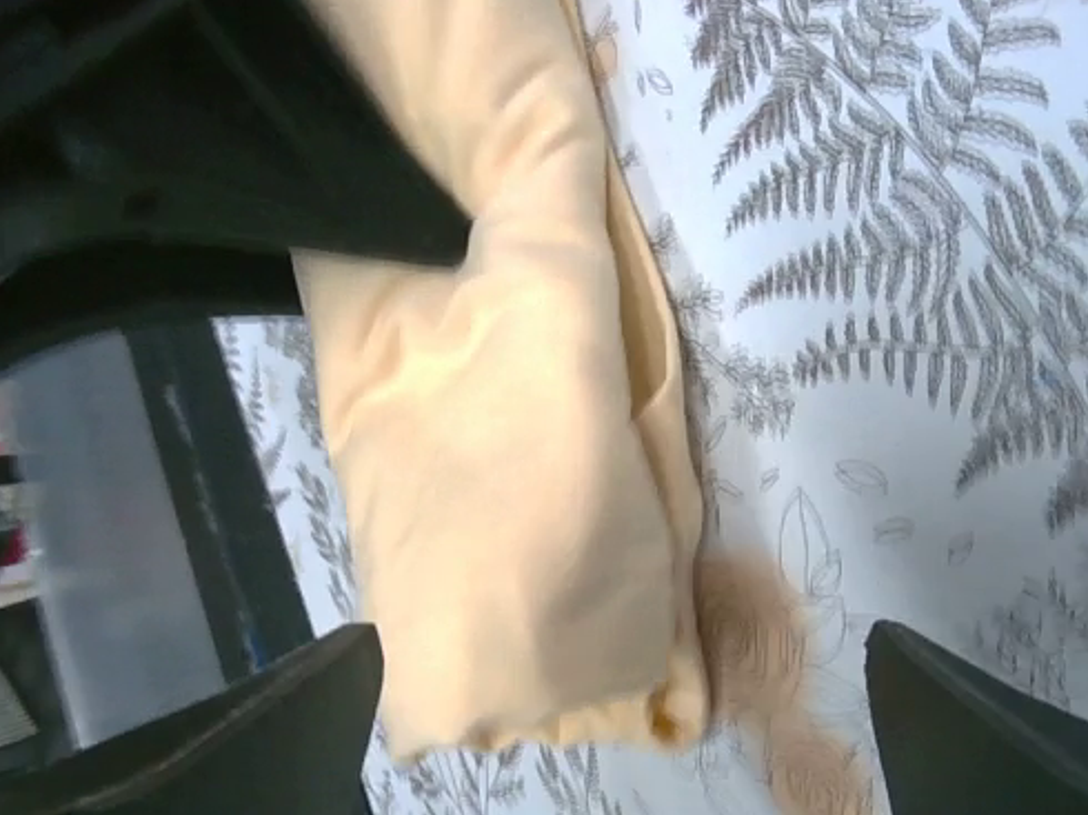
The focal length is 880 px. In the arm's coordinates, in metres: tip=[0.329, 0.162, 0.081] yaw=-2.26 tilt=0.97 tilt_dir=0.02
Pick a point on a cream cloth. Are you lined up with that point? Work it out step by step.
Cream cloth: pixel (505, 394)
Spot straight below the gripper: (839, 572)
Offset right in the picture: about -0.066 m
Offset up in the picture: about 0.040 m
Picture right, in the arm's axes = (cos(yaw), sin(yaw)) = (cos(-2.26), sin(-2.26)) = (-0.636, -0.772)
Picture up, in the arm's axes = (-sin(yaw), cos(yaw)) = (0.772, -0.636)
Move = offset right * picture right + offset up * picture up = -0.066 * (-0.636, -0.772) + 0.040 * (0.772, -0.636) = (0.073, 0.026) m
Target = tip + move = (0.329, 0.162) + (0.073, 0.026) = (0.402, 0.188) m
Length of the move = sqrt(0.073^2 + 0.026^2) = 0.077 m
Lined up (within 0.02 m)? 0.077 >= 0.02, so no
